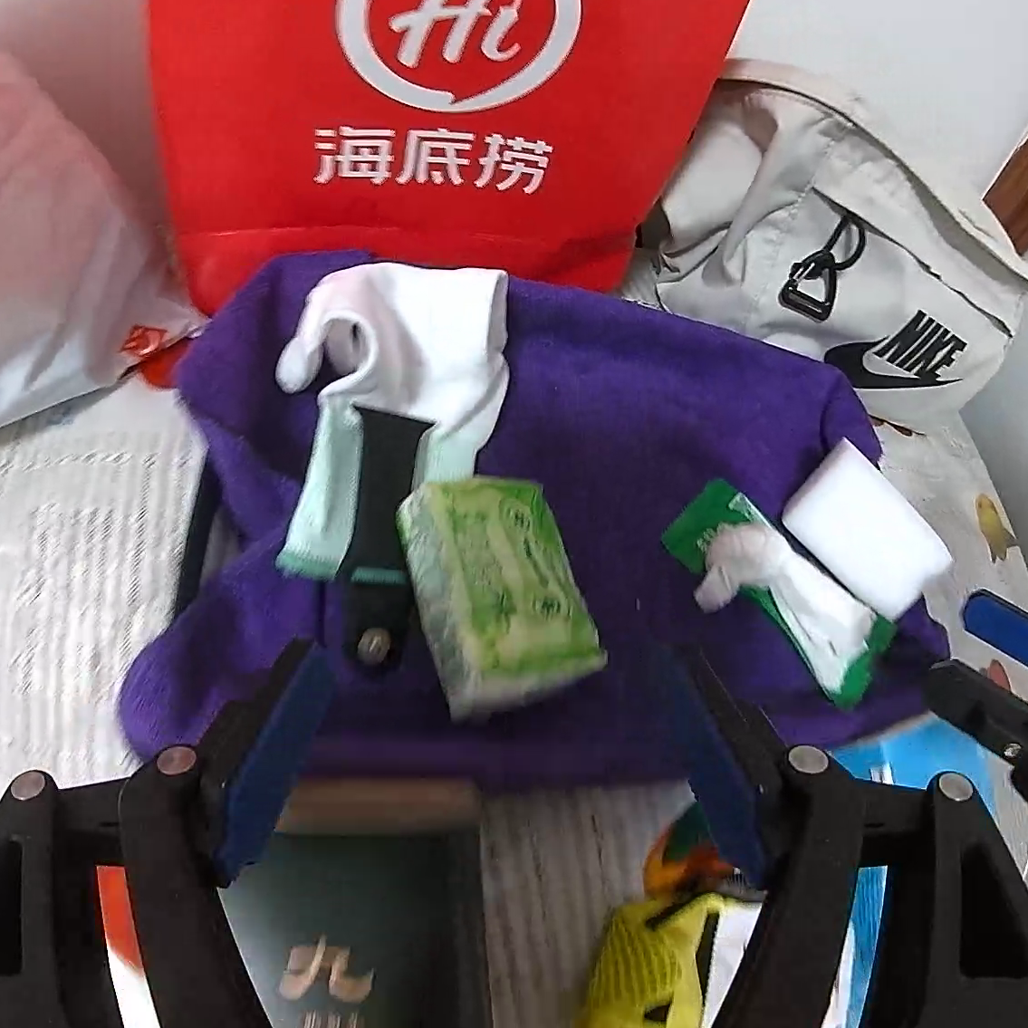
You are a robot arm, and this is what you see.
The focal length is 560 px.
is the green tissue packet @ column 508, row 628 closer to the camera than the purple towel @ column 629, row 408 or farther? one word please
=> closer
In the image, to move the purple towel @ column 629, row 408 to the green tissue packet, is the direction down or up?
=> down
Is the green tissue packet wider than 0.027 m in width?
=> Yes
